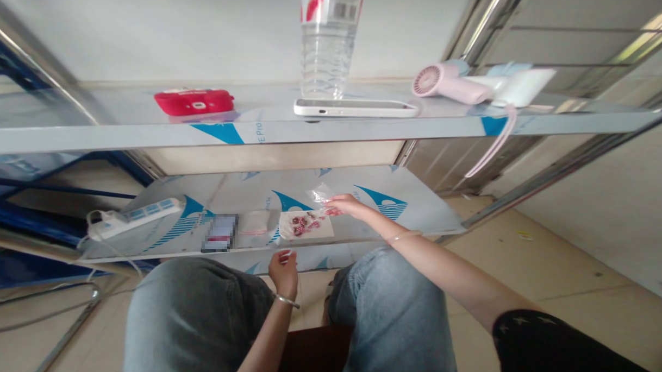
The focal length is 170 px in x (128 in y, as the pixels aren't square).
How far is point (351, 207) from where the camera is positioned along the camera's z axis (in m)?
0.384

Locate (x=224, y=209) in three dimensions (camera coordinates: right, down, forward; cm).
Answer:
(-39.0, 11.4, 59.1)

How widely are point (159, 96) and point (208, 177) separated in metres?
0.677

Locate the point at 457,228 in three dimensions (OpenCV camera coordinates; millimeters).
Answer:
(391, 177, 590)

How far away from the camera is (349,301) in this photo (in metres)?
0.360

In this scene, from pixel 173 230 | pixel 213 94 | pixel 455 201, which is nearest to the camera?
pixel 213 94

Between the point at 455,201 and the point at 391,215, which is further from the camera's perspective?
the point at 455,201

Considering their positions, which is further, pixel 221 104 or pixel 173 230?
pixel 173 230

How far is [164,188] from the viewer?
0.657 meters

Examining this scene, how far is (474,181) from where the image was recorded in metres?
1.444

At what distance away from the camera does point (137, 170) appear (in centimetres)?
64.9

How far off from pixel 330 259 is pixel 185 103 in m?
0.938

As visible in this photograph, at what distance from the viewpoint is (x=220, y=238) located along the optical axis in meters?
0.492

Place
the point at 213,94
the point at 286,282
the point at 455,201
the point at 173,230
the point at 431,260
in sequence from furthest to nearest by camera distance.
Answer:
the point at 455,201
the point at 173,230
the point at 286,282
the point at 431,260
the point at 213,94

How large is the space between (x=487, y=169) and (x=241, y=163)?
1580mm

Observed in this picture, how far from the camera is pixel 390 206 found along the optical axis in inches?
26.01

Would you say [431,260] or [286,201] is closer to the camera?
[431,260]

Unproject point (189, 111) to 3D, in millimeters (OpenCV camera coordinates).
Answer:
(-178, -125, 202)

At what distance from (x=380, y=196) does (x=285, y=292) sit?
0.528 metres

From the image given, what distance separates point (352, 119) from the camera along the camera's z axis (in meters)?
0.211

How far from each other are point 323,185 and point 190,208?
0.520 m

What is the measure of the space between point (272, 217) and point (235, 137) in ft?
1.462

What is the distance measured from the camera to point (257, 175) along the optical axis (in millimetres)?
783
